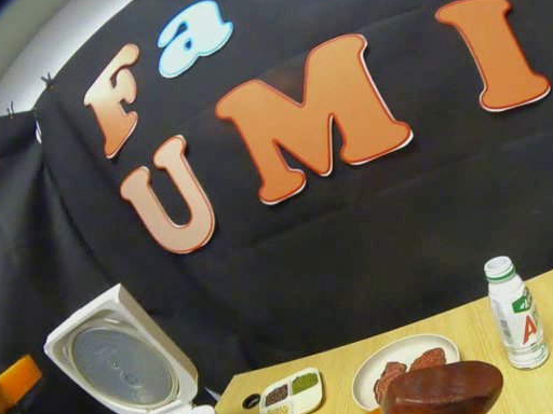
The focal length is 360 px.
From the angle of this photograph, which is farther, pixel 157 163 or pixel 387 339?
pixel 157 163

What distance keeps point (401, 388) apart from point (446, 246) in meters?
0.697

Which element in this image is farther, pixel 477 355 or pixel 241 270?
pixel 241 270

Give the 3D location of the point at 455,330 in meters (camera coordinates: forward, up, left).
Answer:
(0.556, -0.269, -0.330)

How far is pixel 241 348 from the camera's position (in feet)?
3.533

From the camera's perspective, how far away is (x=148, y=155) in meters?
0.970

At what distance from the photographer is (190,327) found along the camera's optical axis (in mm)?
1151

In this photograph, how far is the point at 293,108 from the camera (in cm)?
74.1

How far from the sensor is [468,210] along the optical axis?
2.102 feet

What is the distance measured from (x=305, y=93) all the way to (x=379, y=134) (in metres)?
0.194

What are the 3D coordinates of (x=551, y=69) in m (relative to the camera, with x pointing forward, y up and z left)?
(0.497, 0.358, -0.510)

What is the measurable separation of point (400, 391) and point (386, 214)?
0.684 m

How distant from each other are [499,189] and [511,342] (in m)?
0.388

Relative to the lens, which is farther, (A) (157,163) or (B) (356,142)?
(A) (157,163)

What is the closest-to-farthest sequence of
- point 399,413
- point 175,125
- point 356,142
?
point 399,413 → point 356,142 → point 175,125

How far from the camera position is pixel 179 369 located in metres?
0.502

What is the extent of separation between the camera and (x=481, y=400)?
60mm

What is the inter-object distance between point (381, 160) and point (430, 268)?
30.0cm

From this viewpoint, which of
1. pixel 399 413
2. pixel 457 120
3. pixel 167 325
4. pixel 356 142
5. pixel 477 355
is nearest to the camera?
pixel 399 413

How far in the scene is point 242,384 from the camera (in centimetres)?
85.1

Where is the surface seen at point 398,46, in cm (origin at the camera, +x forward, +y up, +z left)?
(62.3, 38.6, -21.2)

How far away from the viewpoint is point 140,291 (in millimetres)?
1192

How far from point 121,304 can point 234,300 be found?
56.9cm
